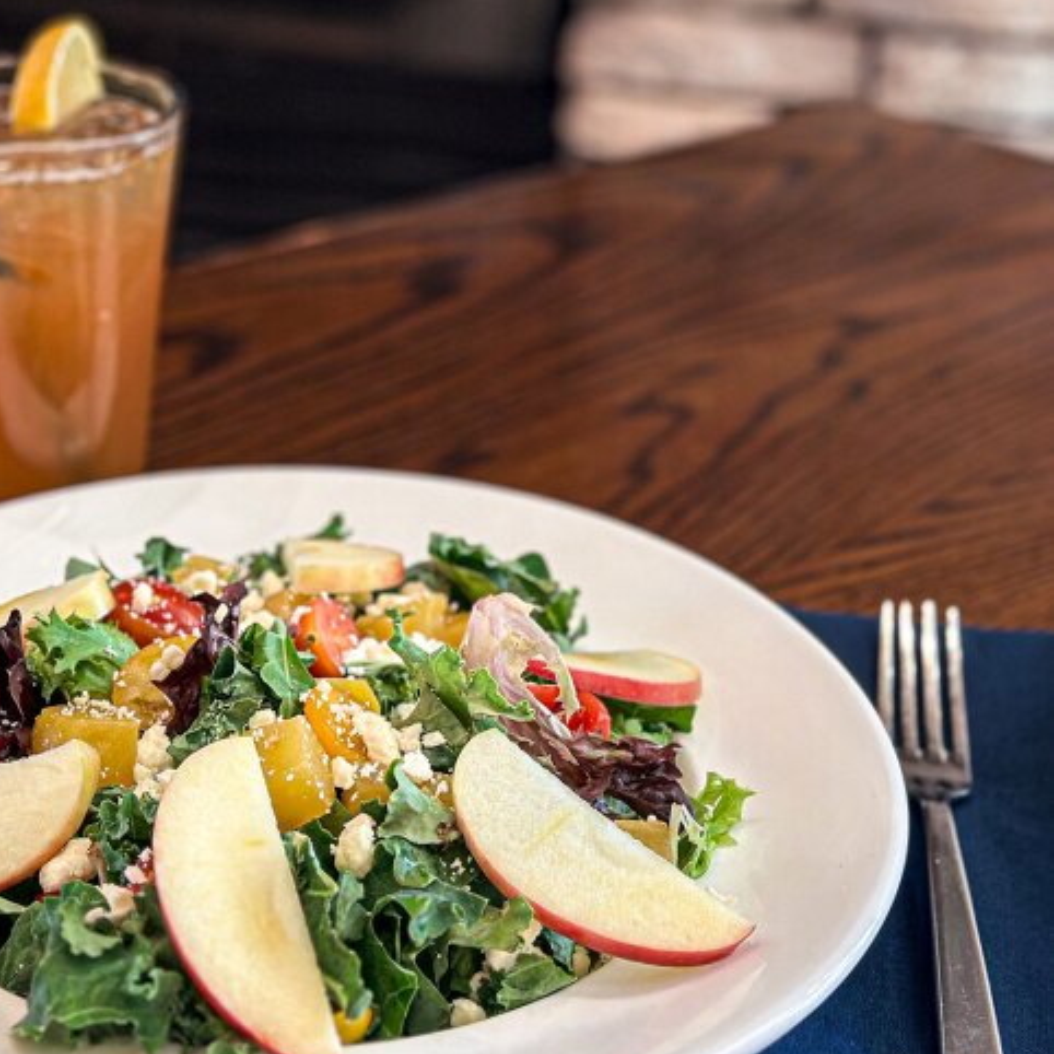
the lemon wedge on glass rim at (x=55, y=75) width (real) = 26 millimeters
the tall glass at (x=29, y=276) distance from lens = 833 millimeters
